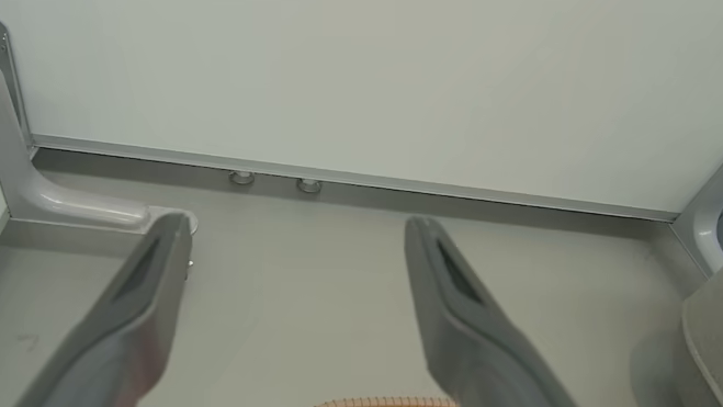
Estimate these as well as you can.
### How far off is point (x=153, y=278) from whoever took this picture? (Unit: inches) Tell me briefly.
From where the picture was taken, point (x=153, y=278) is about 3.3 in away.

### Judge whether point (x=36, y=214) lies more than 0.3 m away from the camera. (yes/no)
Yes

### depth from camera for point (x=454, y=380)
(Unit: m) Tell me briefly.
The distance from the camera to point (x=454, y=380) is 0.084 m.

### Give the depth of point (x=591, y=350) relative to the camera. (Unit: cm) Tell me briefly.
The distance from the camera to point (x=591, y=350) is 71.0 cm.

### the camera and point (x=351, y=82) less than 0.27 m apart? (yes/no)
No

